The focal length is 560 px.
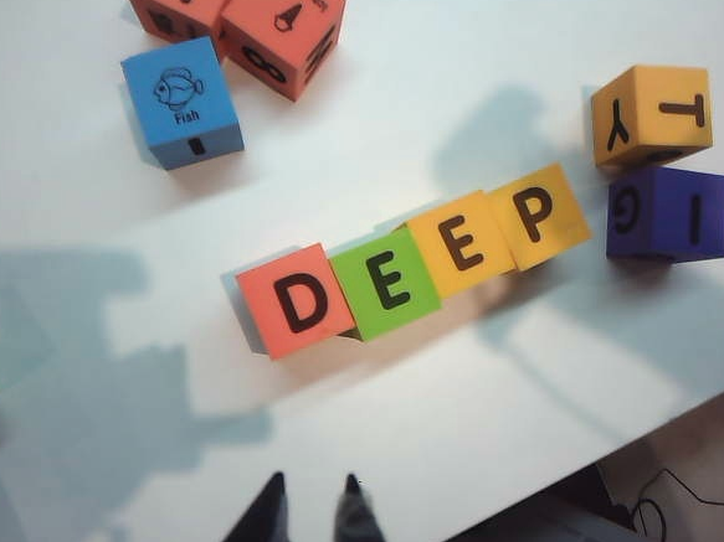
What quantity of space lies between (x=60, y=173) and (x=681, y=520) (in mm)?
1273

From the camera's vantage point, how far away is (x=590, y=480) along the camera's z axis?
105.0cm

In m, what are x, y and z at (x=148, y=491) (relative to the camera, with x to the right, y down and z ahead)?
(-0.126, 0.130, 0.336)

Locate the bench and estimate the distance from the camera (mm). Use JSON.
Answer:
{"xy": [483, 404], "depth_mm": 367}

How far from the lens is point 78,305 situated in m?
0.34

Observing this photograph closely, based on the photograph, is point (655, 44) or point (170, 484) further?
point (655, 44)

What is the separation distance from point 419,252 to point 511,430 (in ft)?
0.46

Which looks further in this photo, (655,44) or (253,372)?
(655,44)

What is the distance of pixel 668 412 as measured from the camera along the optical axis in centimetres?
38.5

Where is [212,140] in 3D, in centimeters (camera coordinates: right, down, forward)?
(-8.5, -7.5, 32.5)

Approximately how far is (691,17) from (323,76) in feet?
0.90

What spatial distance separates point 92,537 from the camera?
0.33 metres

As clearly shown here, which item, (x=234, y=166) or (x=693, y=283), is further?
(x=693, y=283)

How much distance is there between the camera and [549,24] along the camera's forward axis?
39.4 centimetres

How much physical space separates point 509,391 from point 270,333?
167mm

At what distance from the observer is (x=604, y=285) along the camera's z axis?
38.5 centimetres

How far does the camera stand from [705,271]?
396 mm

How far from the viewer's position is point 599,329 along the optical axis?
1.254ft
